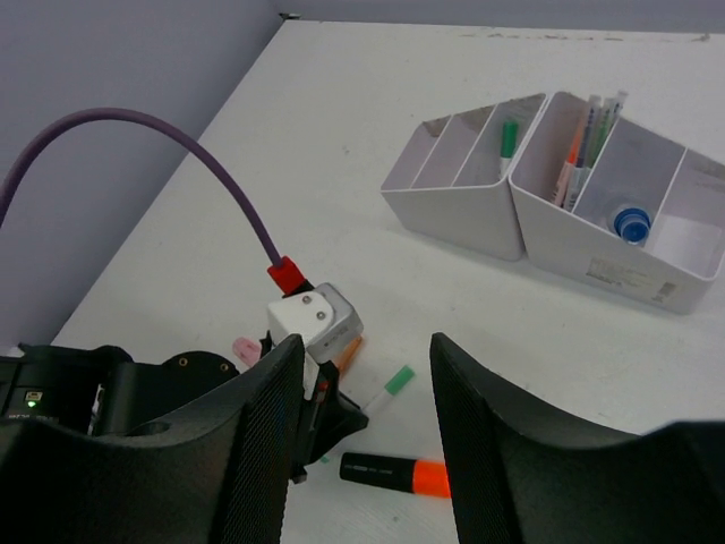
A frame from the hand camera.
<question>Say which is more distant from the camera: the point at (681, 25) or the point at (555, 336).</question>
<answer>point at (681, 25)</answer>
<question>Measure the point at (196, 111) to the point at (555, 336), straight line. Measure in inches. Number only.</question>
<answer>27.8</answer>
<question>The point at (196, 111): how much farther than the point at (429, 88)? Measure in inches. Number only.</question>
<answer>7.6</answer>
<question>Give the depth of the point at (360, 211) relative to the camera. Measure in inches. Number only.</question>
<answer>21.5</answer>
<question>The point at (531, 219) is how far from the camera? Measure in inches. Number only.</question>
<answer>13.9</answer>
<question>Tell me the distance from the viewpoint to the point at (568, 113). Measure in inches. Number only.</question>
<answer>13.8</answer>
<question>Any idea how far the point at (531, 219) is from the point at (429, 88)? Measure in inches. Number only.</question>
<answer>12.7</answer>
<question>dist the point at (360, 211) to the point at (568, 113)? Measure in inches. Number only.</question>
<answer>10.4</answer>
